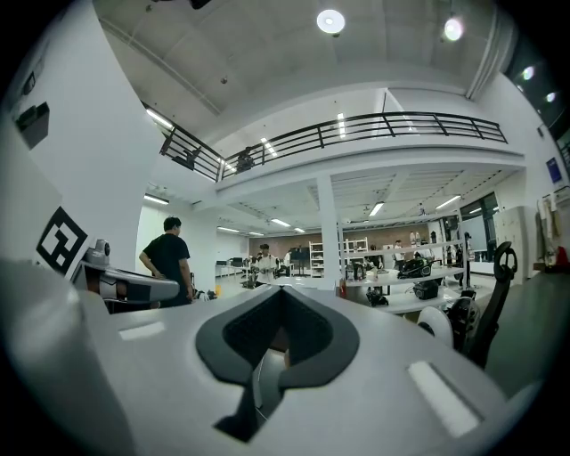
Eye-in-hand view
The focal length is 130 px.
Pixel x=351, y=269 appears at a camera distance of 169 centimeters.
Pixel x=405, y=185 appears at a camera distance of 244 centimeters.
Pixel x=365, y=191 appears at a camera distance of 294 centimeters.
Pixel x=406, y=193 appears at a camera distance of 280 centimeters.
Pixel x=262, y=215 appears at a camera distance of 463 centimeters.
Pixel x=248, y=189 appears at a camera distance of 248 centimeters.
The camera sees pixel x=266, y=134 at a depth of 494 centimeters.
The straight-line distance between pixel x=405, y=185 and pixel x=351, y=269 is 255 centimeters.
